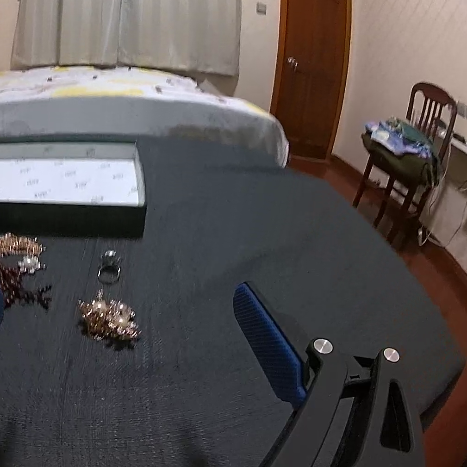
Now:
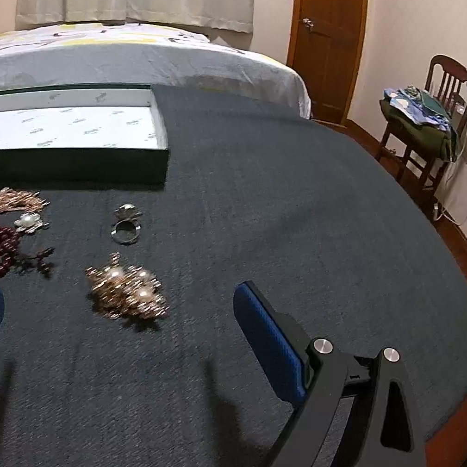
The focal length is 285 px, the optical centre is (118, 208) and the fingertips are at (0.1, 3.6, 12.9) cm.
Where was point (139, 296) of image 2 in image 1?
[117, 322]
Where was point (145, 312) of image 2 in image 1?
[122, 335]
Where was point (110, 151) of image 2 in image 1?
[96, 207]
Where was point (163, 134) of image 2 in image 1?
[143, 189]
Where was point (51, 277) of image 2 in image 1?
[48, 308]
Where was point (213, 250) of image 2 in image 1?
[181, 288]
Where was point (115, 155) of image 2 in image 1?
[101, 210]
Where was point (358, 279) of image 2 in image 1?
[317, 307]
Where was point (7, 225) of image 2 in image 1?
[11, 265]
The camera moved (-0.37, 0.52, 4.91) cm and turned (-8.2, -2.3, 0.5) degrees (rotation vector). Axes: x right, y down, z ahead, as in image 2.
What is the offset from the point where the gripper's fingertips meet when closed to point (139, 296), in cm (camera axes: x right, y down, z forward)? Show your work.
In image 1: (117, 322)
Lens distortion: too large to triangulate
Depth by eye: about 14.7 cm
Right of the camera: about 1.1 cm
Down from the camera: about 4.7 cm
Offset = (right, down, depth) - fingertips = (1.1, 4.7, 14.7) - (0.1, 3.6, 12.9) = (1.0, 1.1, 1.8) cm
Would closing now pinch that exact spot? maybe
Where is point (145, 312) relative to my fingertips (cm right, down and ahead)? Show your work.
In image 1: (122, 335)
Lens distortion: too large to triangulate
Depth by eye: about 14.5 cm
Right of the camera: about 1.4 cm
Down from the camera: about 5.6 cm
Offset = (right, down, depth) - fingertips = (1.4, 5.6, 14.5) - (0.1, 3.6, 12.9) = (1.3, 2.0, 1.6) cm
Would closing now pinch that exact spot? no
